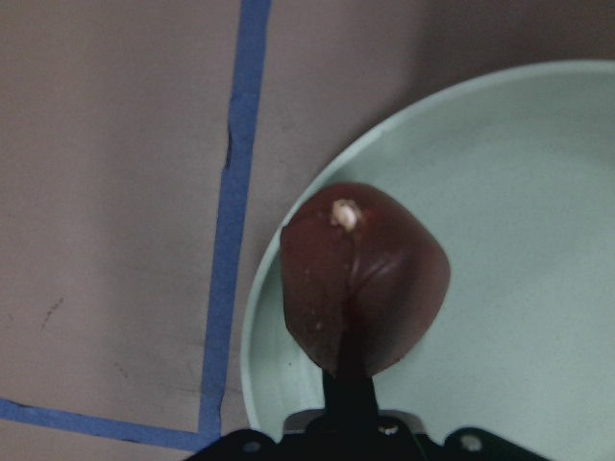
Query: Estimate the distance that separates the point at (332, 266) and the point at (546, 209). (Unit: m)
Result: roughly 0.084 meters
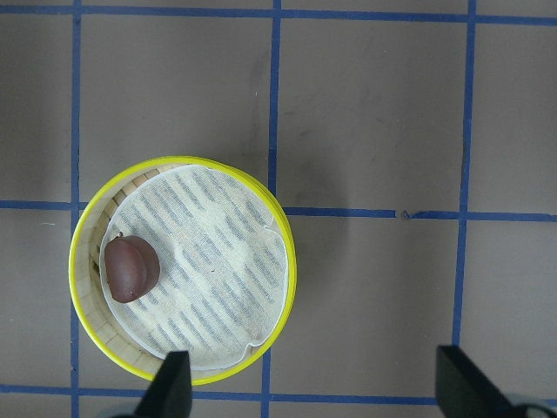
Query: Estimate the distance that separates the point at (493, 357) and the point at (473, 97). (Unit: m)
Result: roughly 0.329 meters
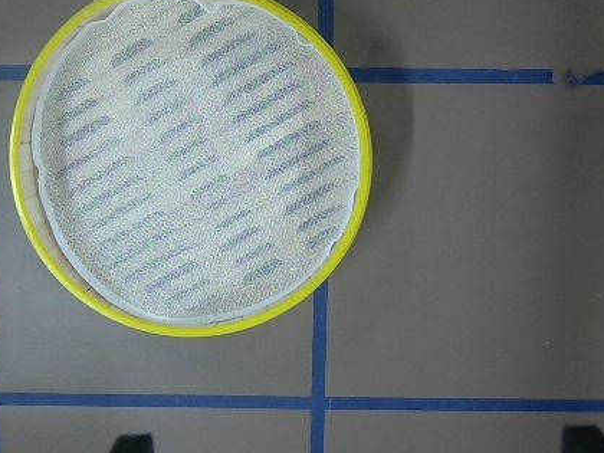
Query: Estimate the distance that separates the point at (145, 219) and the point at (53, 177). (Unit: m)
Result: roughly 0.064 meters
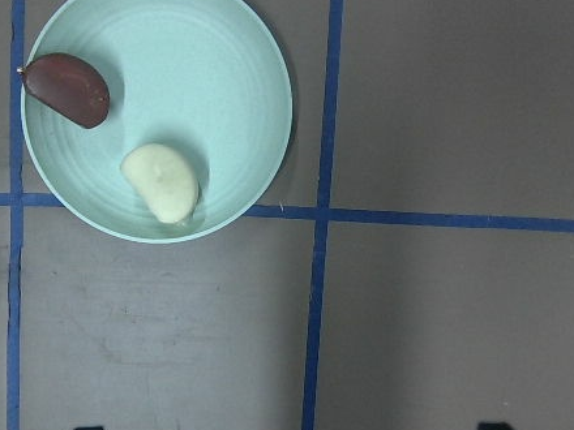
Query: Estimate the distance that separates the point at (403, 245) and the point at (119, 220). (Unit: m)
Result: roughly 0.225 meters
